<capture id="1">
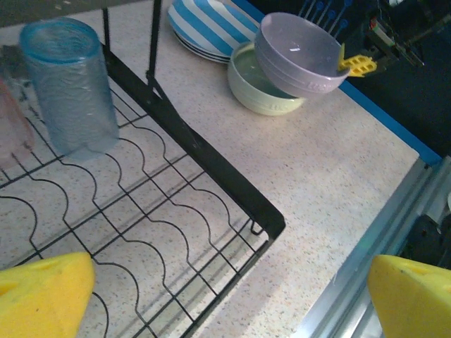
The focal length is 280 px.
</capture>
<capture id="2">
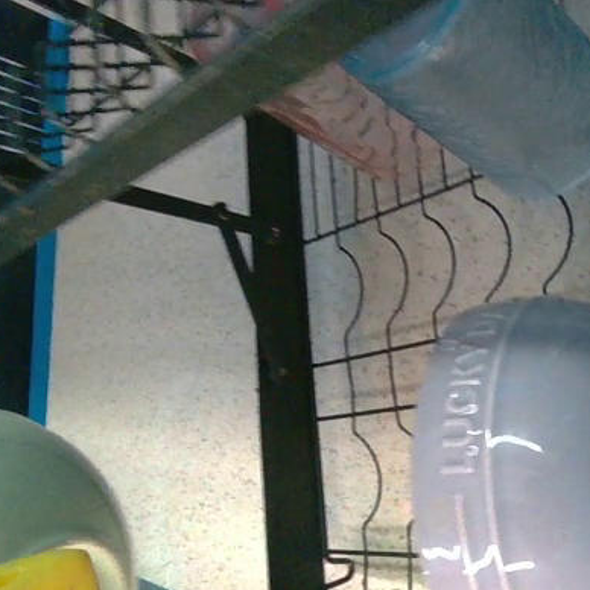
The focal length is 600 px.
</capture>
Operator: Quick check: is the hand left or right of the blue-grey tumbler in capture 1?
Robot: Right.
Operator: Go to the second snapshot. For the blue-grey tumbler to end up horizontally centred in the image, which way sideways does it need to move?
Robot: Left.
